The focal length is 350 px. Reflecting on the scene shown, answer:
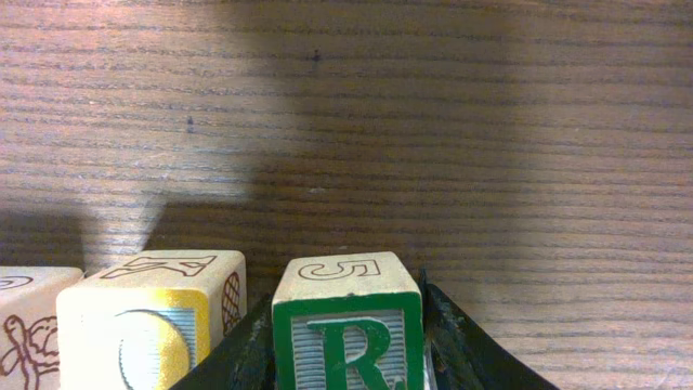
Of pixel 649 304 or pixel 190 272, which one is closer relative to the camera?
pixel 190 272

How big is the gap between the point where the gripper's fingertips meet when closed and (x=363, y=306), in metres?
0.03

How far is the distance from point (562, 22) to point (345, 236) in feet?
0.28

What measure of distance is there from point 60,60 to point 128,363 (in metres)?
0.08

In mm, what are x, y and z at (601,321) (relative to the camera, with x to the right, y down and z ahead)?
(77, 38, 103)

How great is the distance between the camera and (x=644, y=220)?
101mm

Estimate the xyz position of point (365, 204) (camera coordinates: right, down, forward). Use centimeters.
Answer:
(0.6, 0.3, 9.8)

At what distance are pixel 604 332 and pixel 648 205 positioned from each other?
39 millimetres

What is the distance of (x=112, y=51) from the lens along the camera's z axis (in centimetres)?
9.3

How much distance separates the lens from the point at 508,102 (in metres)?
0.10

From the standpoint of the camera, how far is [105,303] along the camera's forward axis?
0.07 m

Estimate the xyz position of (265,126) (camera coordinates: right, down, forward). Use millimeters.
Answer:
(-21, -18, 96)

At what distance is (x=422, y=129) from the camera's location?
97 mm

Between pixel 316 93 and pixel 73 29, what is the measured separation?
2.61 inches

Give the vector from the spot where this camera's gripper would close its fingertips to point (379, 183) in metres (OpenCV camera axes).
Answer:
(0.010, -0.038, 0.003)

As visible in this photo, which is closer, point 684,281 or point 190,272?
point 190,272

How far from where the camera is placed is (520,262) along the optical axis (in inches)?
3.98

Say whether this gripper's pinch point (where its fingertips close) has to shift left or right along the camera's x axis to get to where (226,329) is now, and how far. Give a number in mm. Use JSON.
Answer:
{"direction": "left", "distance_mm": 26}

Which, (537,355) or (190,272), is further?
(537,355)

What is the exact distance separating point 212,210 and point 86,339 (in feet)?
0.13

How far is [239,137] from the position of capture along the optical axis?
0.314 ft

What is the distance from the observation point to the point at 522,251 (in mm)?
101

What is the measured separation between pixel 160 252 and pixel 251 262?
0.02m

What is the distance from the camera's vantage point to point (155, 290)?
0.226 feet
